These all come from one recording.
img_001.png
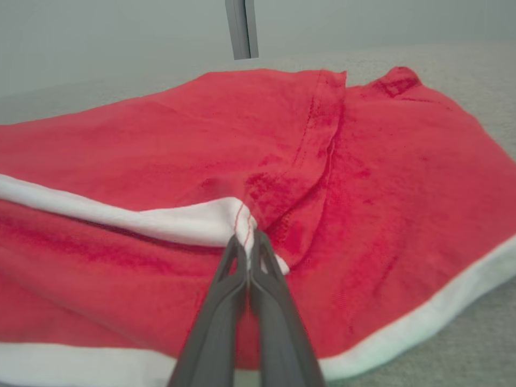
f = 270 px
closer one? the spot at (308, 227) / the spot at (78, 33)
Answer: The spot at (308, 227).
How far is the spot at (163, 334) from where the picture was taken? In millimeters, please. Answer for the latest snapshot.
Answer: 83mm.
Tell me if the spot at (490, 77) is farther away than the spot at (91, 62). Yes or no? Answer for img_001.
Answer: No.
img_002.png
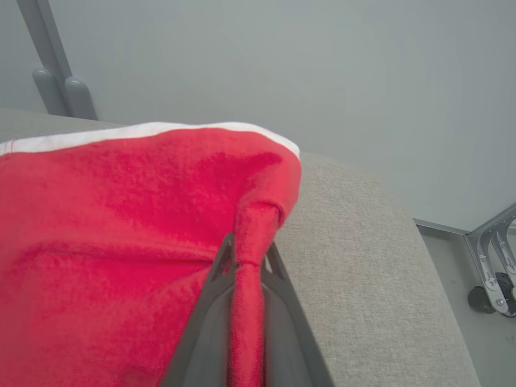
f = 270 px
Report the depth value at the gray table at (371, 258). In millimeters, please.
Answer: 221mm.
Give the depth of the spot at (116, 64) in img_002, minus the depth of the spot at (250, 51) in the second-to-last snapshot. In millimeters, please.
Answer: -176mm.
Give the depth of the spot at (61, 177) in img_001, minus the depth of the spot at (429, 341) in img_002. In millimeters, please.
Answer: -49mm.
